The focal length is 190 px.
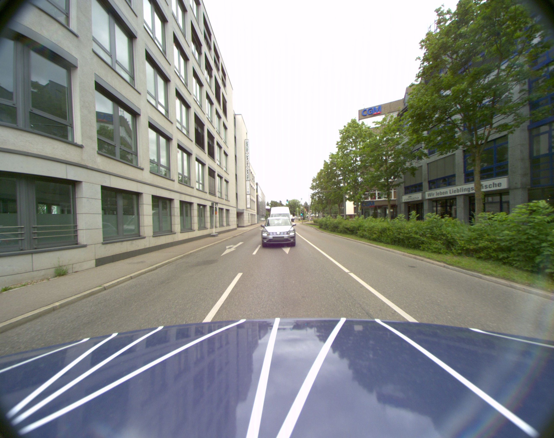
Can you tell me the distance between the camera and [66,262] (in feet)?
18.5

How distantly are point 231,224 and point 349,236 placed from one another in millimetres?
15487

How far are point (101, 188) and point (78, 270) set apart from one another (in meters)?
2.74

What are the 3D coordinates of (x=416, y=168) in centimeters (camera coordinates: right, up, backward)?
(1354, 515, -1897)

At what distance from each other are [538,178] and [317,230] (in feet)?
59.1

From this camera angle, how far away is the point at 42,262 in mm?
5172

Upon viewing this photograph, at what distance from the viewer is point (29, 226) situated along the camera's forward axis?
16.7 feet

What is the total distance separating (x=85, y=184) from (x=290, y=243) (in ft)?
26.6

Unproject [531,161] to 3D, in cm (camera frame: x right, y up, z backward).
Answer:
(1593, 375, -1224)

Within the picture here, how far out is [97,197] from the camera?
6.56 metres

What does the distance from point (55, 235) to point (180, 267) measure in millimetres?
3481

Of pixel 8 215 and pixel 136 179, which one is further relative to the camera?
pixel 136 179

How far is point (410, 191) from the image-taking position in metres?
22.7

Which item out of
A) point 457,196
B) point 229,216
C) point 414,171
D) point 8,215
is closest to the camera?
point 8,215

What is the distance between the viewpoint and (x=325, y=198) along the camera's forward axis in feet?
144

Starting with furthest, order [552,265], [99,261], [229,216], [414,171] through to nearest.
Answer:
[229,216] > [414,171] > [99,261] > [552,265]

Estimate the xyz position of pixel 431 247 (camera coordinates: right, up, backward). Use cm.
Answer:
(583, -101, -741)

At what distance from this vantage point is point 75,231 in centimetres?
601

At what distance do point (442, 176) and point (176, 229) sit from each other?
75.3ft

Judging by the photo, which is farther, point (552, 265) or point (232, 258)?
point (232, 258)

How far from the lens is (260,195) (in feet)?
223

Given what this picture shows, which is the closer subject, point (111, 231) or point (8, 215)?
point (8, 215)

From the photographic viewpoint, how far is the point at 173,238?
1117cm
